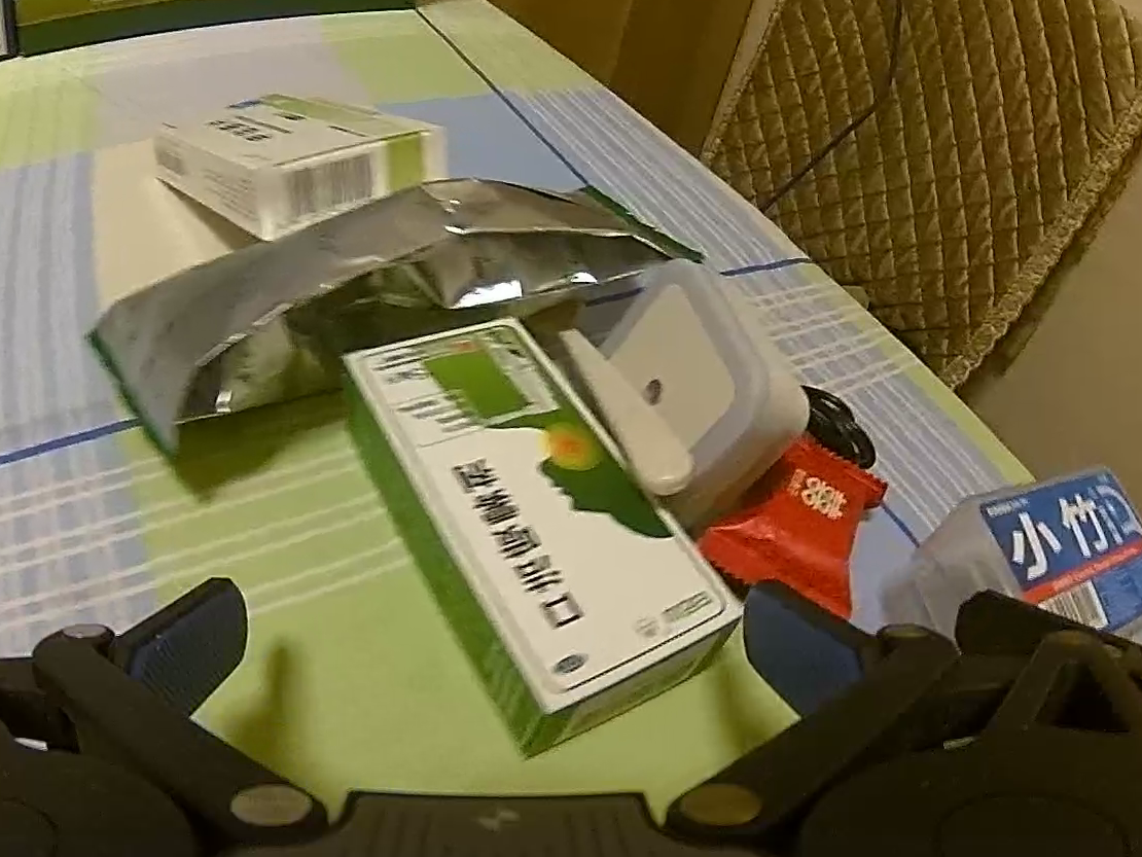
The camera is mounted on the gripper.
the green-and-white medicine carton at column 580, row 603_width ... 5.9 cm
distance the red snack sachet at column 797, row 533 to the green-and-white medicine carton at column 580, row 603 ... 7.4 cm
